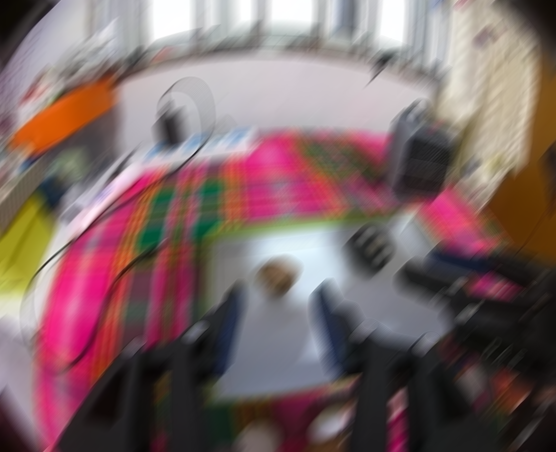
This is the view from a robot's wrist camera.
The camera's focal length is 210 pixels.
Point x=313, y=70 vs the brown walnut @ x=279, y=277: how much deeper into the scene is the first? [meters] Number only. 0.221
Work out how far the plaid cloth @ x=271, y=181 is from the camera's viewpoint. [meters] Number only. 0.305
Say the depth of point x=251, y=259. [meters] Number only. 0.209
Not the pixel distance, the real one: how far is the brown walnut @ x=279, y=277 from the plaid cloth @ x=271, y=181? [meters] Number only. 0.176
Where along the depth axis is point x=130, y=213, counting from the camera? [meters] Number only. 0.257
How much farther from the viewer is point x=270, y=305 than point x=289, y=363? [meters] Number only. 0.035
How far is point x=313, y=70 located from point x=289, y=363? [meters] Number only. 0.554
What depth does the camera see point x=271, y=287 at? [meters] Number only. 0.173
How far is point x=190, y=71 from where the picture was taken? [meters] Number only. 0.347
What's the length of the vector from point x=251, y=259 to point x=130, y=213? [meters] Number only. 0.202
